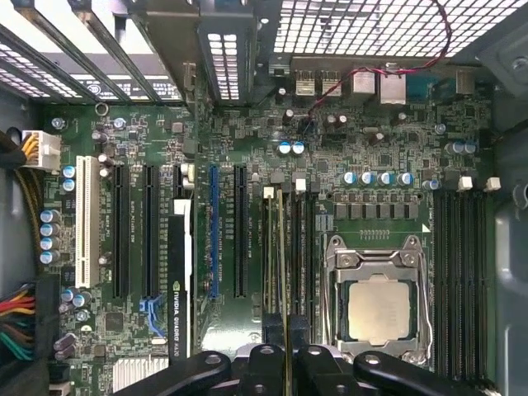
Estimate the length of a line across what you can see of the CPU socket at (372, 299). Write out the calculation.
Physical size ≈ 7.5 cm
Endpoints: (323, 299), (427, 300)
Apparent size = √((427 - 323)² + (300 - 299)²) = 104 px
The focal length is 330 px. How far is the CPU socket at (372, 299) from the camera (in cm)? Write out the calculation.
Depth = focal length × physical size / apparent size = 330 × 7.5 / 104 = 23.8 cm
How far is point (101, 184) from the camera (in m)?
0.223
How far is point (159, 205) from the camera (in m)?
0.225
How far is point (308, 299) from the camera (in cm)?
22.8
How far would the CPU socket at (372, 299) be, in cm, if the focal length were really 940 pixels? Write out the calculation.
Depth = focal length × physical size / apparent size = 940 × 7.5 / 104 = 67.8 cm
